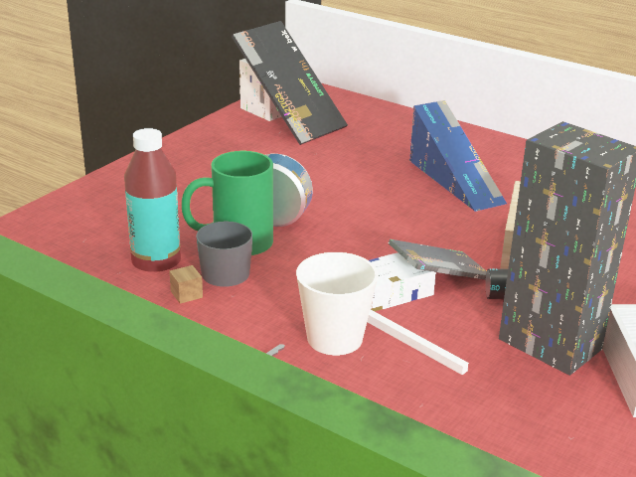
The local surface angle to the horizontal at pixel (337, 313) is 81°.
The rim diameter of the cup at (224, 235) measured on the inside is 0.059 metres.
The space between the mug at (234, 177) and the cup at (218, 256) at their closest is 0.009 metres.
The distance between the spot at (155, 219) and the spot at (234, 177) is 0.097 metres.
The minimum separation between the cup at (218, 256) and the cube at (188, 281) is 0.013 metres.
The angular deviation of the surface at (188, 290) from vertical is 0°.
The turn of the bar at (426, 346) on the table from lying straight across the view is 44°.
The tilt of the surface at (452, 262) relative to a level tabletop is 23°.
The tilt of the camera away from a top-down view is 60°.
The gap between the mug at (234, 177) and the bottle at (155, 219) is 0.009 metres.
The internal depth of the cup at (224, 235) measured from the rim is 0.043 metres.
